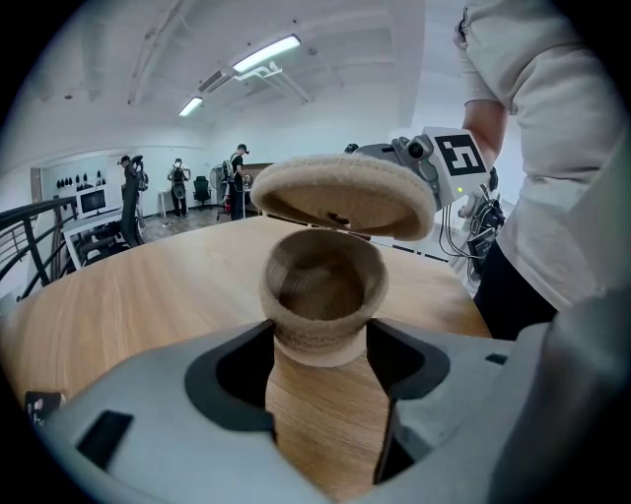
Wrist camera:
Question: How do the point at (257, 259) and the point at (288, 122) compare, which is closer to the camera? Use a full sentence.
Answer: Between the point at (257, 259) and the point at (288, 122), the one that comes first in depth is the point at (257, 259).

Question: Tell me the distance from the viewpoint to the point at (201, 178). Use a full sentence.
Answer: The depth of the point at (201, 178) is 4.01 metres.

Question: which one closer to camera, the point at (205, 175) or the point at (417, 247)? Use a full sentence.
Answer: From the camera's viewpoint, the closer of the point at (205, 175) and the point at (417, 247) is the point at (417, 247).

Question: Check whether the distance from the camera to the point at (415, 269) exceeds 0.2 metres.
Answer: yes

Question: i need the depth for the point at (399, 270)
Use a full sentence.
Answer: The point at (399, 270) sits 0.32 metres from the camera.

